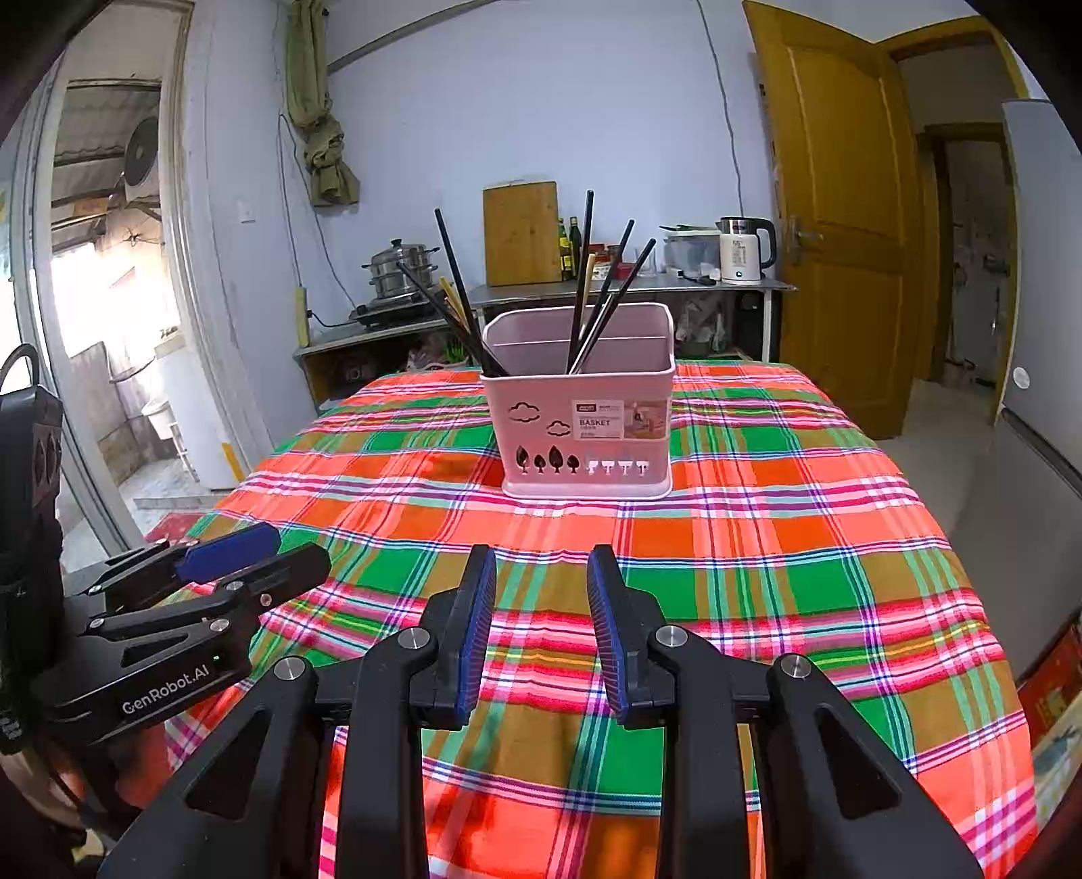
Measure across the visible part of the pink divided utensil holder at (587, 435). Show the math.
Real size: about 13.8 cm
Opposite edges: (488, 401), (670, 401)
Size in the image = 670 - 488 = 182 px
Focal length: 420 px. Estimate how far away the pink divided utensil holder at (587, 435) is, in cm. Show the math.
Distance from the camera = focal length * real size / size in the image = 420 * 13.8 / 182 = 31.8 cm
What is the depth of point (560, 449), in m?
0.332
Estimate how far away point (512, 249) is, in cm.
158.1
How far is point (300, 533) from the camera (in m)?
0.337
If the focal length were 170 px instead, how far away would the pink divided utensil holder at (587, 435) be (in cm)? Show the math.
Distance from the camera = focal length * real size / size in the image = 170 * 13.8 / 182 = 12.9 cm
